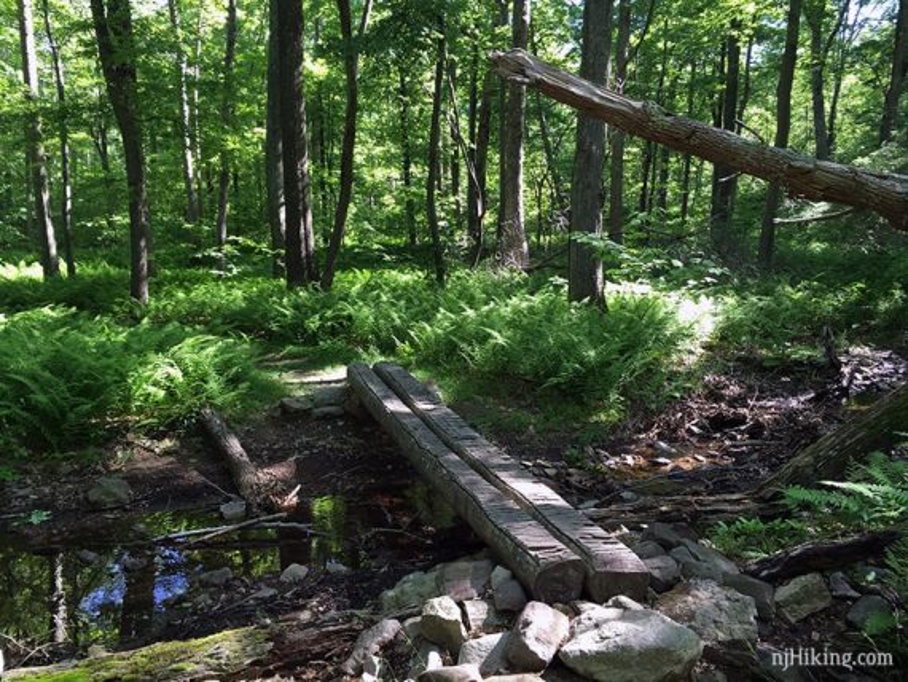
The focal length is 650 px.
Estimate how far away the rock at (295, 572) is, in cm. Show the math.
Edges: (281, 573), (307, 573)
True size ~ 20.4 cm
Size in the image = 307 - 281 = 26 px
Depth = focal length * true size / size in the image = 650 * 20.4 / 26 = 510.0 cm
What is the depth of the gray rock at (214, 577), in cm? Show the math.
Edges: (198, 582), (233, 574)
True size ~ 27.6 cm
Size in the image = sqrt((233 - 198)**2 + (582 - 574)**2) = 36 px
Depth = focal length * true size / size in the image = 650 * 27.6 / 36 = 498.3 cm
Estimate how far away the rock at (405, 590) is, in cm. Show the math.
Edges: (379, 599), (438, 584)
True size ~ 39.2 cm
Size in the image = sqrt((438 - 379)**2 + (599 - 584)**2) = 61 px
Depth = focal length * true size / size in the image = 650 * 39.2 / 61 = 417.7 cm
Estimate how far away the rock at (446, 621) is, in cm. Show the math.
Edges: (449, 595), (449, 651)
True size ~ 29.7 cm
Size in the image = 651 - 595 = 56 px
Depth = focal length * true size / size in the image = 650 * 29.7 / 56 = 344.7 cm
